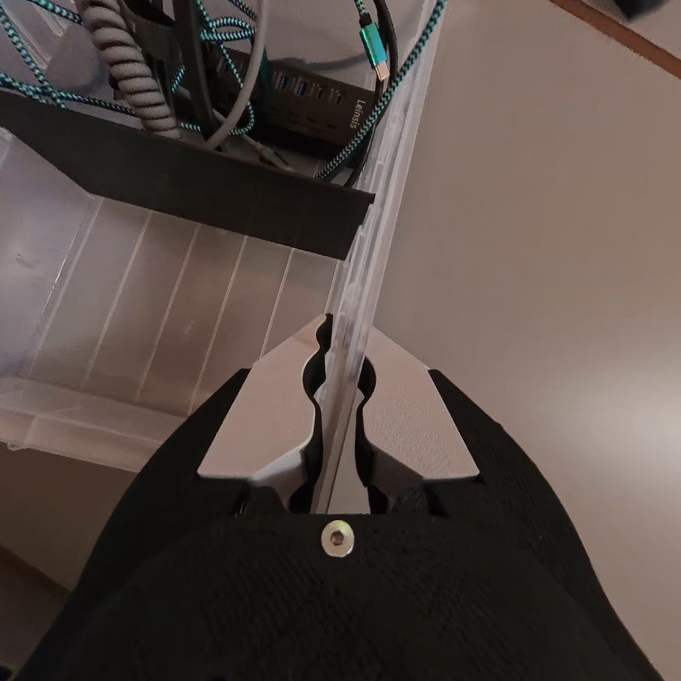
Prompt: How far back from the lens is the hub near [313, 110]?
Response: 7.4 inches.

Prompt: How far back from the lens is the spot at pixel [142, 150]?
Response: 5.3 inches.

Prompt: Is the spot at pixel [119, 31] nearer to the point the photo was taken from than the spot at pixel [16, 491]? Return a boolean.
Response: True

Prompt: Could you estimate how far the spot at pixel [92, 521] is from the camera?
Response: 6.9 inches.

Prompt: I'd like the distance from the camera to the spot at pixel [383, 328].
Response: 8.1 inches.

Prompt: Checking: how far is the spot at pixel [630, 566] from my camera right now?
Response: 7.6 inches.

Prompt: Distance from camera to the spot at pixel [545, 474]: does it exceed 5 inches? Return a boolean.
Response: True

